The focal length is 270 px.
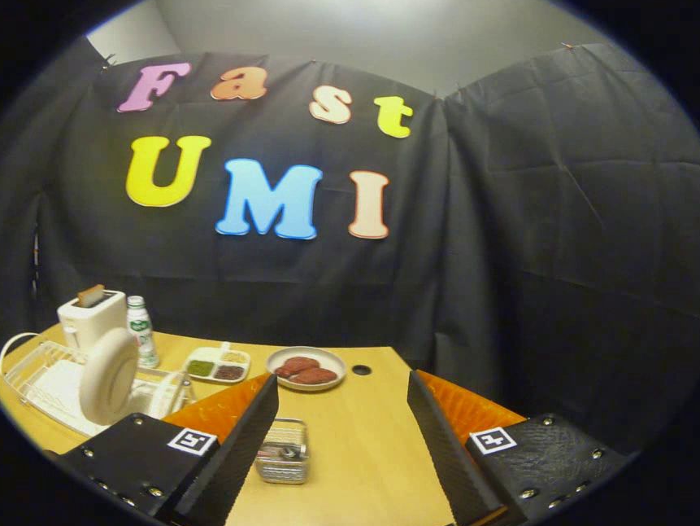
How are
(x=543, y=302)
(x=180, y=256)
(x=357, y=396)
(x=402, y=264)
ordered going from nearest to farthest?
(x=357, y=396) → (x=543, y=302) → (x=180, y=256) → (x=402, y=264)

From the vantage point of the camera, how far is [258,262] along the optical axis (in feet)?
2.85

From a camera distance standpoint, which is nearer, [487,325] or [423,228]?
[487,325]

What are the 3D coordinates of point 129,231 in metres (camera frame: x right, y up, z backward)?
(-0.761, 0.135, -0.683)

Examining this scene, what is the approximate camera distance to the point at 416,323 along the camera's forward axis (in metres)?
1.09

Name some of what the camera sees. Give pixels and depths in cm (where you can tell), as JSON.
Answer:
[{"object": "white toaster", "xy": [90, 314]}, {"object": "small bottle", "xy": [142, 330], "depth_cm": 46.4}, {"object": "cream plate", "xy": [108, 376]}, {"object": "small wire basket", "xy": [284, 450]}, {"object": "white wire dish rack", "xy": [35, 370]}, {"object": "wooden table", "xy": [357, 466], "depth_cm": 29.5}]

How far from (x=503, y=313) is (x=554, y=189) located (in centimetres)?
52.3

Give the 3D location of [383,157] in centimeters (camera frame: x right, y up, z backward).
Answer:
(13.3, 48.2, -98.1)

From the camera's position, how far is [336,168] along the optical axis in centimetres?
92.3

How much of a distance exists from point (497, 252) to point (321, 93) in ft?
3.19

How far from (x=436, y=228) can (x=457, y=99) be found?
76.3cm

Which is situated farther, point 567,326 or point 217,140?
point 217,140

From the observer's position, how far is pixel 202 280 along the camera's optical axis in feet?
2.65

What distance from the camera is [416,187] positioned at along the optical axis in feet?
3.46

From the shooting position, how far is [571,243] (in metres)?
0.56

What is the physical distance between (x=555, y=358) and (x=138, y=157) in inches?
61.23

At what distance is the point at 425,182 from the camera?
107.1cm

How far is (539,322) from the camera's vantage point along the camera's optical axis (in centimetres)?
65.7
